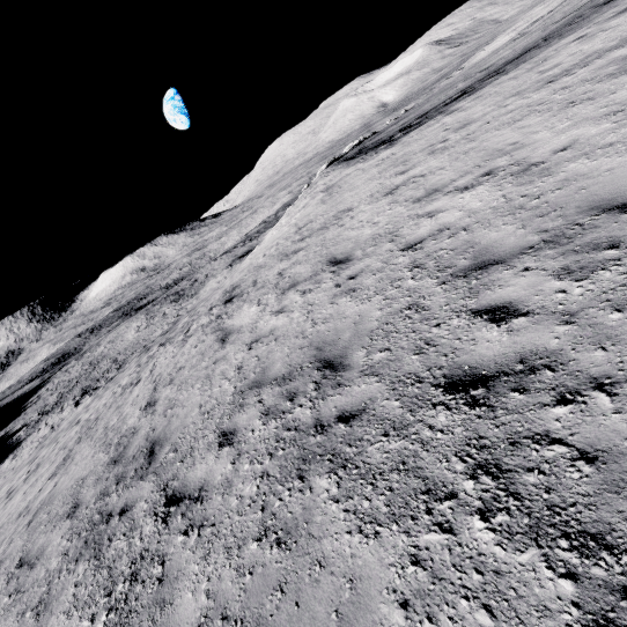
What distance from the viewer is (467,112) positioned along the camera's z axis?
11.6 metres

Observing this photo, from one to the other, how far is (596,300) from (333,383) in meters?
2.98

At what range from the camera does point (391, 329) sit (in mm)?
5242

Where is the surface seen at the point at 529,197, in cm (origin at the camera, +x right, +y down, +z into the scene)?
(329, -177, 579)

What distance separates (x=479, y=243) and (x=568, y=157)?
213 cm

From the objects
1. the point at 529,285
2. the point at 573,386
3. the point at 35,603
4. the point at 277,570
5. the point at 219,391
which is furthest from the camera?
the point at 219,391

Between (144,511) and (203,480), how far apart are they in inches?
45.9

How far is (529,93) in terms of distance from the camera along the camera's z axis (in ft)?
30.9

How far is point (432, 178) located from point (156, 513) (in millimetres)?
8980

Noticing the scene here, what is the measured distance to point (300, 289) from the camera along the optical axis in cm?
939

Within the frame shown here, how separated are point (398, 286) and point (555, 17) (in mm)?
22739

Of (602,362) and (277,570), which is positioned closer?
(602,362)

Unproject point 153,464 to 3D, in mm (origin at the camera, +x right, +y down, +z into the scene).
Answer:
(-2866, 2700, 6480)

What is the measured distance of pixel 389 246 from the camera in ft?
25.7

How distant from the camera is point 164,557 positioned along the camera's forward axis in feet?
13.4

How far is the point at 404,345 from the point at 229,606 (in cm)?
325

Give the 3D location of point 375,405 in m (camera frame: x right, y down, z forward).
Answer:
(0.68, 1.02, 4.09)

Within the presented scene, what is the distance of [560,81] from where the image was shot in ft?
28.5

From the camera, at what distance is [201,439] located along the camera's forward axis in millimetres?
6087

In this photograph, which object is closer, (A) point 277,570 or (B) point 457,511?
(B) point 457,511

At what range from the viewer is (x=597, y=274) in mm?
3680

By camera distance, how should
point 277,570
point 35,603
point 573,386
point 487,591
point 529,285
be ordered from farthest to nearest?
1. point 35,603
2. point 529,285
3. point 277,570
4. point 573,386
5. point 487,591

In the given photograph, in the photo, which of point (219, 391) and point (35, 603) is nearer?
point (35, 603)
